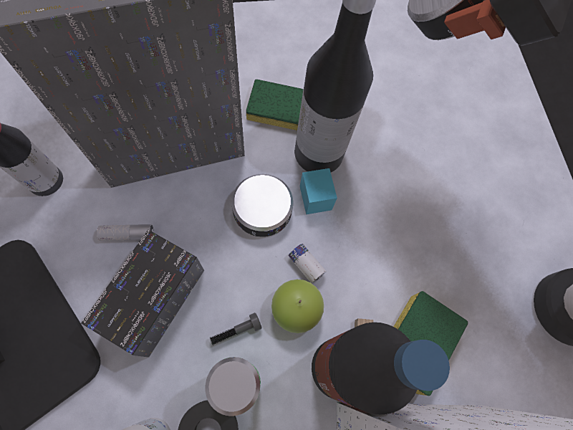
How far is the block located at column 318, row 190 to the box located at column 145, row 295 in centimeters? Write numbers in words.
twenty-six centimetres
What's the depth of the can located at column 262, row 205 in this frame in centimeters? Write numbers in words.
fifty-eight centimetres
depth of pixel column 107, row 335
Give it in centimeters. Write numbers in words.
forty-seven centimetres
